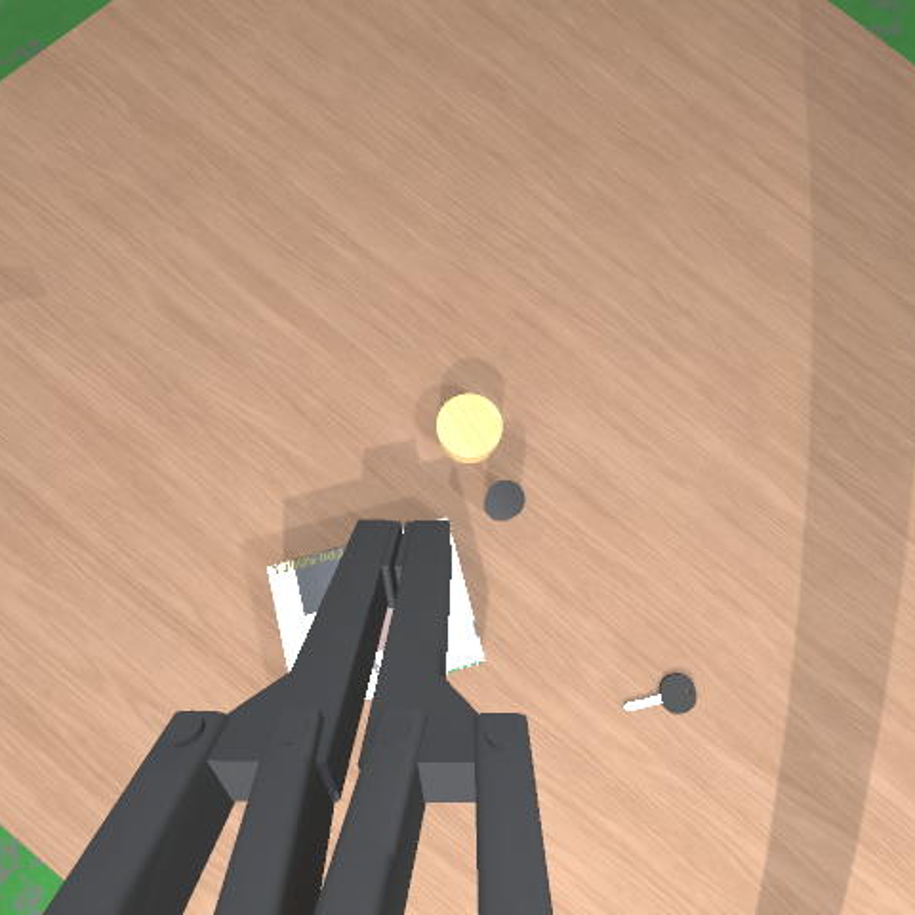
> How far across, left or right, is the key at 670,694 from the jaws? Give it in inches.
right 5.6 inches
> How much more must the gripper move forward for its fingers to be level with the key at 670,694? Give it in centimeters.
~12.6 centimeters
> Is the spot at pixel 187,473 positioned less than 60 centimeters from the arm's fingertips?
yes
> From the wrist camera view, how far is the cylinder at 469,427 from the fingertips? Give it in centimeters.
~26.4 centimeters
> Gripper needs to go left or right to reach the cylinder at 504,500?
right
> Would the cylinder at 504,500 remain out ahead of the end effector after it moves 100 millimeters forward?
yes
